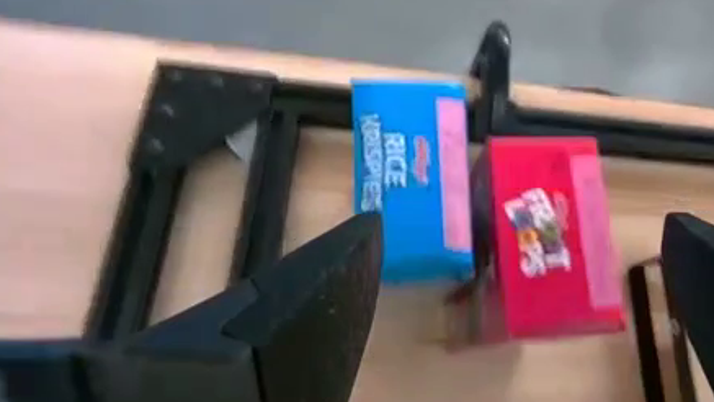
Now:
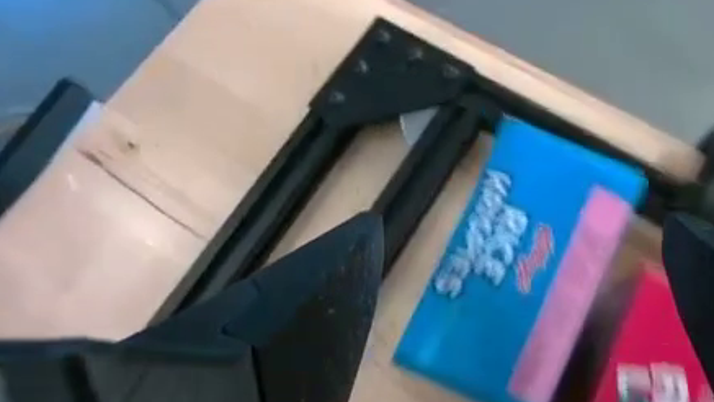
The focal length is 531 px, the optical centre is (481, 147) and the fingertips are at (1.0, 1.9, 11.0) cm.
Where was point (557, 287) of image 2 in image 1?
[444, 170]
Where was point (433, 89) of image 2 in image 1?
[247, 104]
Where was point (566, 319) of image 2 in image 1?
[459, 189]
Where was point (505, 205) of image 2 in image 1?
[384, 133]
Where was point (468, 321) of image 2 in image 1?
[396, 218]
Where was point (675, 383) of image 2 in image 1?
[538, 196]
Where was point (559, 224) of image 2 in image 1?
[426, 130]
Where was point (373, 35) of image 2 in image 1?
[165, 79]
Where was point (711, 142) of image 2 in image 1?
[479, 67]
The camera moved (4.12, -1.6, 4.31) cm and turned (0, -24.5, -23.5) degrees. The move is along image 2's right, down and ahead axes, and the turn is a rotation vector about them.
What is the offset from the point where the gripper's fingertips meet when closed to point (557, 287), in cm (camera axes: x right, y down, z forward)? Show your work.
Same point in image 1: (444, 170)
Lens distortion: small
Corrected for the turn = (444, 170) rotated by (0, 24.5, 23.5) degrees = (666, 202)
Disparity in x = 666 - 557 = 109 px
Pixels from centre = 666 - 481 = 185 px
Depth = (focal length * move right - pixels from centre * move ahead) / disparity = (531 * 4.12 - 185 * 4.31) / 109 = (2187.72 - 797.35) / 109 = 1390.37 / 109 = 12.8 cm
Right of the camera = (x - centre x) * depth / focal length = (557 - 481) * 12.8 / 531 = 1.8 cm
Down from the camera = (y - centre y) * depth / focal length = (287 - 147) * 12.8 / 531 = 3.4 cm
Offset = (right, down, depth) - fingertips = (1.8, 3.4, 12.8) - (1.0, 1.9, 11.0) = (0.8, 1.5, 1.8) cm
Between the fingers? no
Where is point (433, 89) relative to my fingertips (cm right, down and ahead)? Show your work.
Same point in image 1: (247, 104)
Lens distortion: small
Corrected for the turn = (247, 104) rotated by (0, 24.5, 23.5) degrees = (515, 69)
Disparity in x = 515 - 433 = 82 px
Pixels from centre = 515 - 481 = 34 px
Depth = (focal length * move right - pixels from centre * move ahead) / disparity = (531 * 4.12 - 34 * 4.31) / 82 = (2187.72 - 146.54) / 82 = 2041.18 / 82 = 24.9 cm
Right of the camera = (x - centre x) * depth / focal length = (433 - 481) * 24.9 / 531 = -2.3 cm
Down from the camera = (y - centre y) * depth / focal length = (89 - 147) * 24.9 / 531 = -2.7 cm
Offset = (right, down, depth) - fingertips = (-2.3, -2.7, 24.9) - (1.0, 1.9, 11.0) = (-3.3, -4.6, 13.9) cm
Between the fingers? no
